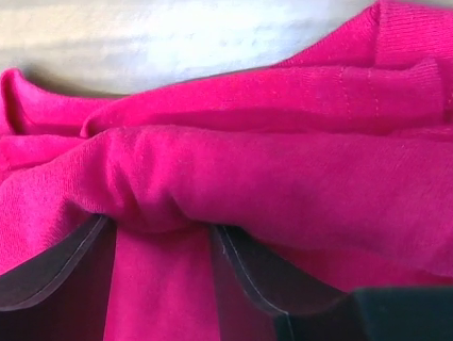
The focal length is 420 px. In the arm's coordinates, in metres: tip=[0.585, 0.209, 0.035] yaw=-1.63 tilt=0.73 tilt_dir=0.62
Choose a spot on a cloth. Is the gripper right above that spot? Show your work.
Cloth: at (361, 155)
Where the gripper would land: (161, 215)
Error right in the image ≈ 0.062 m
Error up in the image ≈ 0.032 m
Image right, in the arm's axes = (cos(yaw), sin(yaw)) = (cos(-1.63), sin(-1.63)) = (-0.059, -0.998)
Image up, in the arm's axes = (-sin(yaw), cos(yaw)) = (0.998, -0.059)
Move = error right × image right + error up × image up = 0.062 × (-0.059, -0.998) + 0.032 × (0.998, -0.059) = (0.028, -0.064) m
Target = tip + move = (0.585, 0.209) + (0.028, -0.064) = (0.613, 0.145) m
Distance to move = √(0.028² + (-0.064)²) = 0.070 m
Lined up (within 0.02 m)? 0.070 ≥ 0.02, so no
